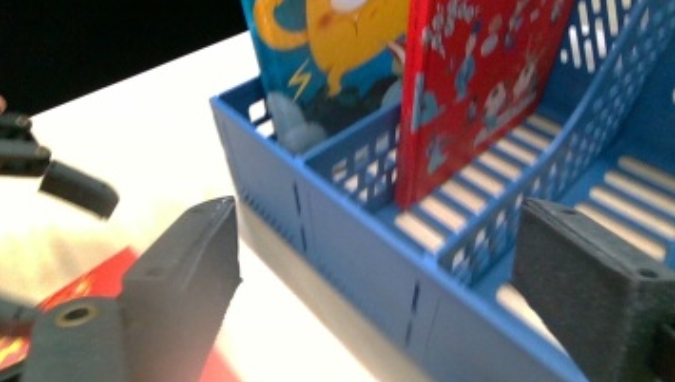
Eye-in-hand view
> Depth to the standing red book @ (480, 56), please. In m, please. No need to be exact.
0.25
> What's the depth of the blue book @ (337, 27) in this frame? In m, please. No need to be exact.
0.27
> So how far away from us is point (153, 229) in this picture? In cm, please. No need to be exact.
30
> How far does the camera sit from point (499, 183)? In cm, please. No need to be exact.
31
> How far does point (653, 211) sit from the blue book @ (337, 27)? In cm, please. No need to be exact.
25
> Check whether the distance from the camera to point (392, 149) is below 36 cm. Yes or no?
yes
